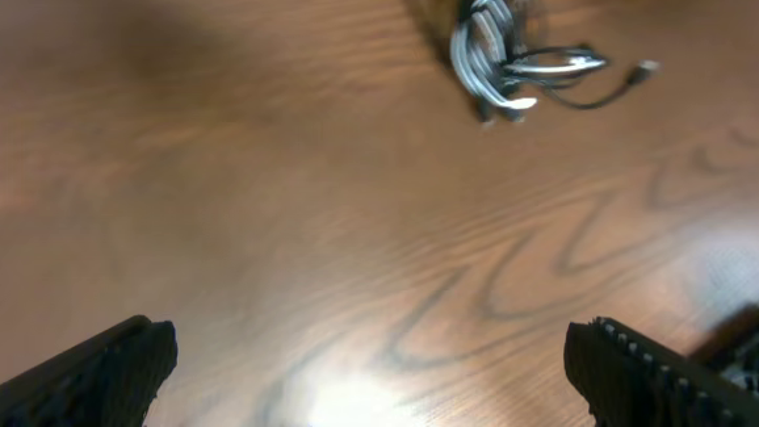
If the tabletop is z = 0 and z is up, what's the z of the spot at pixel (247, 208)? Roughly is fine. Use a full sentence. Measured up from the tabletop, the spot at pixel (247, 208) is at 0 centimeters.
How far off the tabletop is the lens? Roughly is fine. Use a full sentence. The camera is 35 centimeters above the tabletop.
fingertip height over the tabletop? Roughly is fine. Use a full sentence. To bring its tips level with the tabletop, the hand must descend 26 centimeters.
